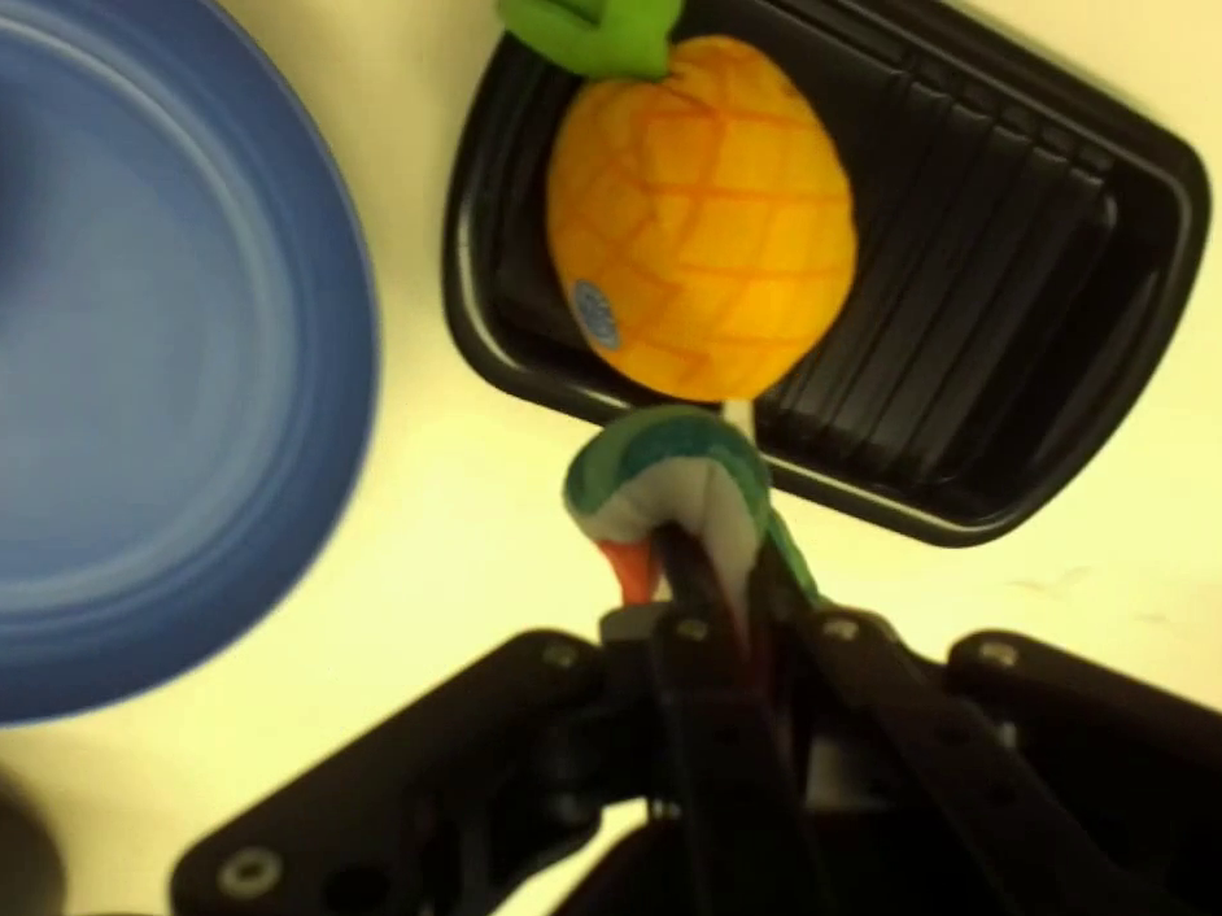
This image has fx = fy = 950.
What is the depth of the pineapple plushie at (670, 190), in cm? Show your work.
Physical size ≈ 7.8 cm
Opposite edges: (548, 215), (837, 157)
Size in the image = √((837 - 548)² + (215 - 157)²) = 295 px
Distance = focal length × physical size / size in the image = 950 × 7.8 / 295 = 25.1 cm
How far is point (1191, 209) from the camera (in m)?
0.314
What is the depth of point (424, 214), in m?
0.305
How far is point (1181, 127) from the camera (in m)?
0.333
